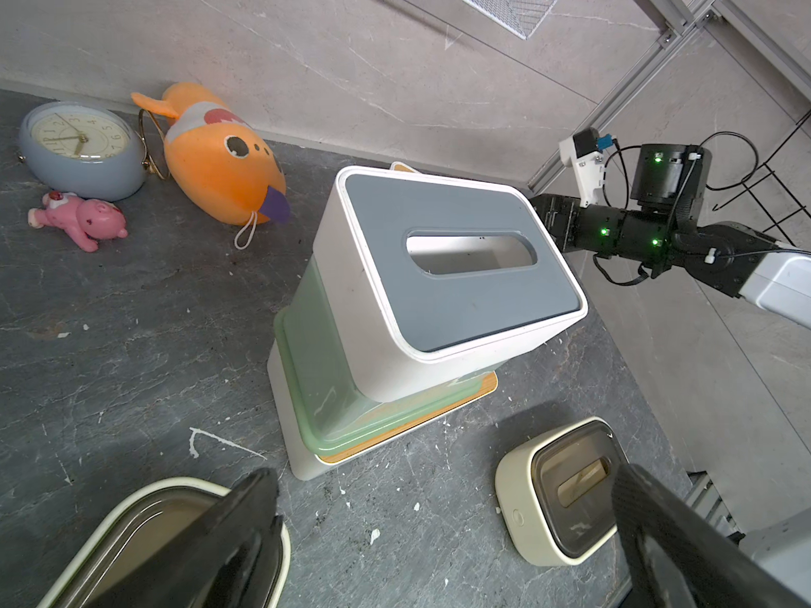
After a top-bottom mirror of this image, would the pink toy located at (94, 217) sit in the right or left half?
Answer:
Left.
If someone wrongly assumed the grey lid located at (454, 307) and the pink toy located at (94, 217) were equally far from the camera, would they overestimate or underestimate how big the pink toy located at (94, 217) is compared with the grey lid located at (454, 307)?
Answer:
Underestimate.
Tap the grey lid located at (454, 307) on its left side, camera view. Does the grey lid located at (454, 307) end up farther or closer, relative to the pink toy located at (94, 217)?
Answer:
Farther.
